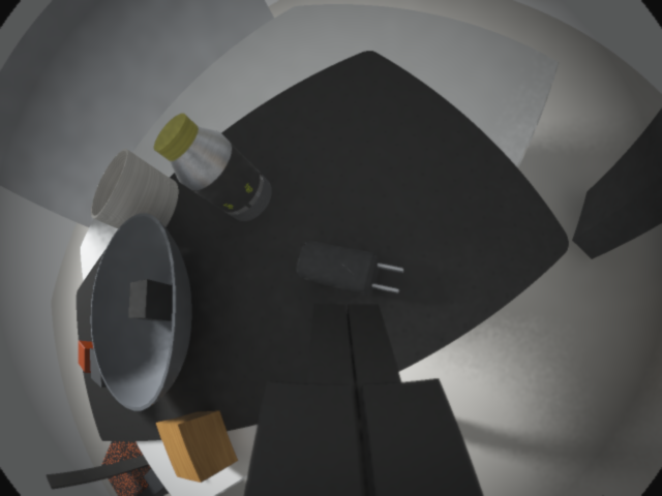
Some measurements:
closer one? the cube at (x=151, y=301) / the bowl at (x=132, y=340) The cube is closer to the camera.
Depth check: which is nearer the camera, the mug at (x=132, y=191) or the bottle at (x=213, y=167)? That's the bottle.
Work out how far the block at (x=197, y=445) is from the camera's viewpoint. I'd say 4.8 inches.
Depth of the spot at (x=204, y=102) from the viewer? It's about 12.3 inches away.
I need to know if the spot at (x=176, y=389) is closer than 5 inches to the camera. No
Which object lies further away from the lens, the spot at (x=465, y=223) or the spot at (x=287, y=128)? The spot at (x=287, y=128) is more distant.
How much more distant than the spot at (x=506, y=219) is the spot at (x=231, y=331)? My estimate is 1.5 inches.
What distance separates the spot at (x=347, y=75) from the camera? 9.0 inches, roughly.
